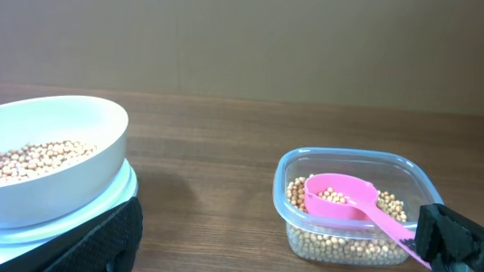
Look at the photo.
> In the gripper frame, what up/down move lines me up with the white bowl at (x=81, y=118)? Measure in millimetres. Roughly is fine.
Down: 86 mm.
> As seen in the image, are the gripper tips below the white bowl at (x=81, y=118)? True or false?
True.
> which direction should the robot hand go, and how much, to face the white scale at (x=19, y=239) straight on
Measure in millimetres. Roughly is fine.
Left: 223 mm, down: 130 mm.
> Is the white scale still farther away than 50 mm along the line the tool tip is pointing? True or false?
True.
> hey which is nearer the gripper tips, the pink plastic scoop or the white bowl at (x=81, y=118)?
The pink plastic scoop.
